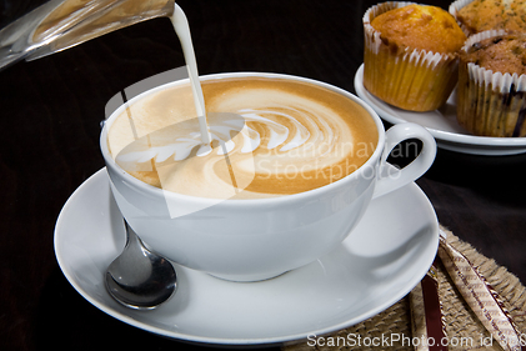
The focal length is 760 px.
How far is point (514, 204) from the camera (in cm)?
36.8
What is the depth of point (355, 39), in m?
0.580
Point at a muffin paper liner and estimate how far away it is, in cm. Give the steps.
Position in the image: (405, 69)
Endpoints: (364, 31), (444, 103)
Size in pixels = sqrt((444 - 364)^2 + (103 - 31)^2) = 108 px
True size ≈ 6.7 cm
Depth = focal length * true size / size in pixels = 760 * 6.7 / 108 = 47.1 cm
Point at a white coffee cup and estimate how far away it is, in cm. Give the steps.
Position in the image: (270, 217)
Endpoints: (135, 230), (430, 165)
Size in pixels = sqrt((430 - 135)^2 + (230 - 165)^2) = 302 px
True size ≈ 11.3 cm
Depth = focal length * true size / size in pixels = 760 * 11.3 / 302 = 28.4 cm
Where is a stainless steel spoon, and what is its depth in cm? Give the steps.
Position in the image: (140, 276)
Endpoints: (124, 221), (159, 305)
Size in pixels = sqrt((159 - 124)^2 + (305 - 221)^2) = 91 px
True size ≈ 3.7 cm
Depth = focal length * true size / size in pixels = 760 * 3.7 / 91 = 30.9 cm
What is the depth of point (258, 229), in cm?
27.7
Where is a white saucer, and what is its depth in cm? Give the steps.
Position in the image: (271, 300)
Endpoints: (65, 274), (429, 266)
Size in pixels = sqrt((429 - 65)^2 + (274 - 266)^2) = 364 px
True size ≈ 14.7 cm
Depth = focal length * true size / size in pixels = 760 * 14.7 / 364 = 30.7 cm
